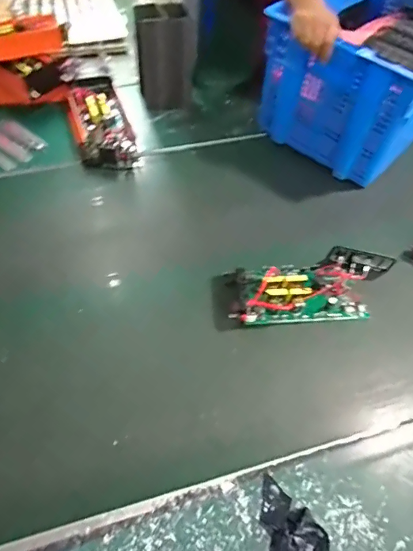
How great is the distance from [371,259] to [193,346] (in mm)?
405

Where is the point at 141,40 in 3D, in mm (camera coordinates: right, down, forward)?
(-169, -610, 1094)

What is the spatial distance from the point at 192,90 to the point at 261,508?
1.022 m

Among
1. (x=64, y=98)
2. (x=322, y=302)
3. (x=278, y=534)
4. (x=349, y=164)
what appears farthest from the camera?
(x=64, y=98)

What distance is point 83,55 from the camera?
1.290 m

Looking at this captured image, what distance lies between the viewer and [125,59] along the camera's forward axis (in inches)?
52.59

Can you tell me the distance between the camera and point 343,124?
3.250 ft

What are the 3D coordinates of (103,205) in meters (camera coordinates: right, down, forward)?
(-0.266, -0.180, 1.086)

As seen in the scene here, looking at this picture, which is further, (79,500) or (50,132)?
(50,132)

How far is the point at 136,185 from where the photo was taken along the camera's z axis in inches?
42.88

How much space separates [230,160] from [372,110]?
0.382m

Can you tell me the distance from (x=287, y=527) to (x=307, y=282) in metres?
0.435

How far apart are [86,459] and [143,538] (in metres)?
0.188

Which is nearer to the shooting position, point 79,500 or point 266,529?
point 266,529

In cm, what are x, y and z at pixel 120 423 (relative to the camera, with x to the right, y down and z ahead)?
(-16.0, 27.4, 77.9)

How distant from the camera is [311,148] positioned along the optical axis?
1.069m

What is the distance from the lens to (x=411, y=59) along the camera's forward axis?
3.407 ft

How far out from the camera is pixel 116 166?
3.389 ft

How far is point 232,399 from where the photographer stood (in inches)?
33.46

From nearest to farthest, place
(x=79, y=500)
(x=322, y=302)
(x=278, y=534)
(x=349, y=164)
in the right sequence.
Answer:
(x=278, y=534), (x=79, y=500), (x=322, y=302), (x=349, y=164)

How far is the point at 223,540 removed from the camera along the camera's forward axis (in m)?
0.612

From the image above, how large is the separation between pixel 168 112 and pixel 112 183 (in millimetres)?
293

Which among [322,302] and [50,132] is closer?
[322,302]
